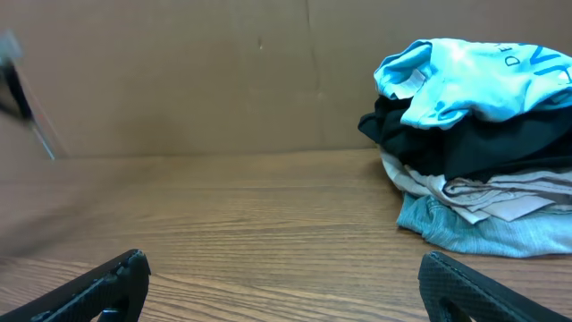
Prompt: Give me the side offset to the black garment at (483, 148), measured from the fingertips.
Response: right 20.0 centimetres

Prompt: For this image, determine the depth of the black garment at (483, 148).
Response: 28.8 centimetres

